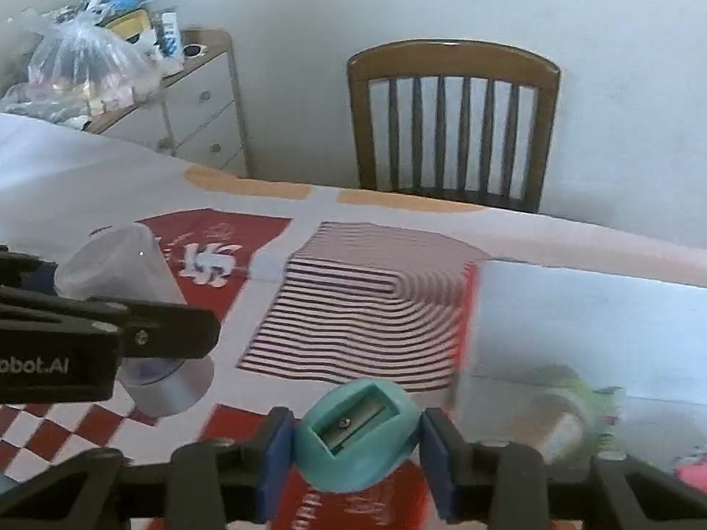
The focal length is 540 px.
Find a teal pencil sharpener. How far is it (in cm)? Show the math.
Location: (360, 432)
Opposite edges: (305, 479), (406, 392)
Size in the image = √((406 - 305)² + (479 - 392)²) = 133 px
Actual size ≈ 3.4 cm
Distance from the camera = focal length × actual size / size in the image = 540 × 3.4 / 133 = 13.8 cm
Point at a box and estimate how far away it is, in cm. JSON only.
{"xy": [703, 363], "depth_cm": 33.3}
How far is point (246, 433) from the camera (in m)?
0.370
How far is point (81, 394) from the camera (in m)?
0.112
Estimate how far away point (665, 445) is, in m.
0.334
